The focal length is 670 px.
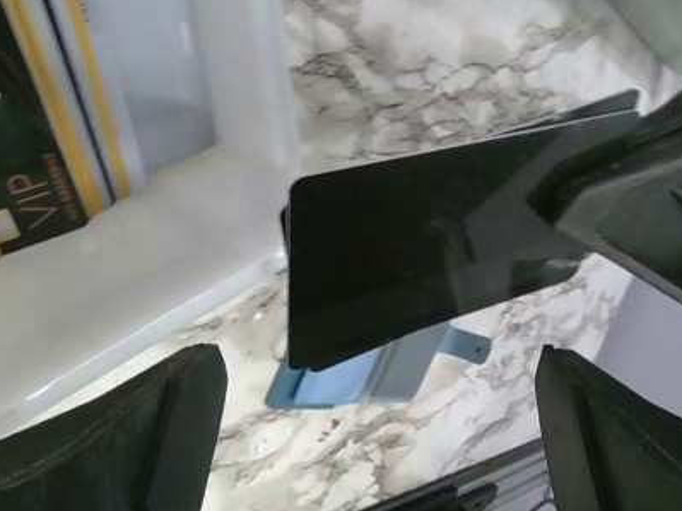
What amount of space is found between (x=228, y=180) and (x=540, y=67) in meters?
0.29

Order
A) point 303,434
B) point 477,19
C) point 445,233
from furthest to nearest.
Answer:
point 303,434, point 477,19, point 445,233

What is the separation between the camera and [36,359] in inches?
7.76

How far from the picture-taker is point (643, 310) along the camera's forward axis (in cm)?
81.8

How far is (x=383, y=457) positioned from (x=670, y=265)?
0.39m

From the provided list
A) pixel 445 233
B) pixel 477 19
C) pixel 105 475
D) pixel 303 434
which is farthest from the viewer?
pixel 303 434

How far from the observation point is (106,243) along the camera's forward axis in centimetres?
23.9

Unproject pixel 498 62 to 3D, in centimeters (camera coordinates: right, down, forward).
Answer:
(10.0, -12.2, 42.0)

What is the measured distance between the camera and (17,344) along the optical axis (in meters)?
0.20

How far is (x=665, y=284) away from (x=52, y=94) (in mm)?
195

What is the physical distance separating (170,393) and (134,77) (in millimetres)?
158

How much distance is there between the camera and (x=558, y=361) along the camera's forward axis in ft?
0.43

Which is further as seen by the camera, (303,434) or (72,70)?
(303,434)

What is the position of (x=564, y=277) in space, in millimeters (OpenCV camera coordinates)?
(61, 6, 179)

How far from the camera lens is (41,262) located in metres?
0.23

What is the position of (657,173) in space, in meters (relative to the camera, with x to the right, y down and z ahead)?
(0.075, -0.020, 0.153)

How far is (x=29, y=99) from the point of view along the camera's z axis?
216 mm

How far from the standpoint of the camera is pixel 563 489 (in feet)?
0.41

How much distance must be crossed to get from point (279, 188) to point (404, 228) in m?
0.13

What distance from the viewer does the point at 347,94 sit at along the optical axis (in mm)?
339

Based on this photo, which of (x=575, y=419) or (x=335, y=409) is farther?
(x=335, y=409)

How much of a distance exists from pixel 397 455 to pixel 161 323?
378 millimetres

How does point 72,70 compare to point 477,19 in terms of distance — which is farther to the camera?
point 477,19
